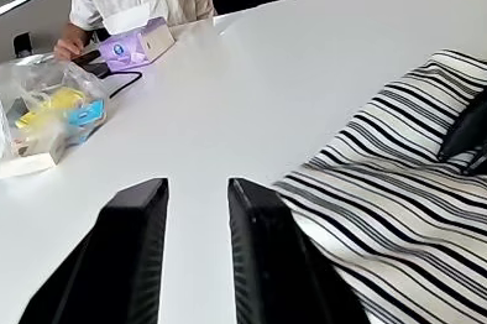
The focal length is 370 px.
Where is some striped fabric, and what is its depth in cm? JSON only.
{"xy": [462, 266], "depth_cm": 18.0}
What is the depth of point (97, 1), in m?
1.053
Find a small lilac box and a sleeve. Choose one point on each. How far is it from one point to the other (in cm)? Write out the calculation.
Small lilac box: at (136, 47), depth ≈ 75.6 cm
Sleeve: at (84, 15), depth ≈ 112.8 cm
Offset across the image ≈ 31.8 cm
Depth offset = 112.8 - 75.6 = 37.2 cm
Distance = sqrt(offset across the image^2 + depth offset^2) = sqrt(31.8^2 + 37.2^2) = 48.9 cm
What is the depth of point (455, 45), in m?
0.365
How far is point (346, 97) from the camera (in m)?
0.365
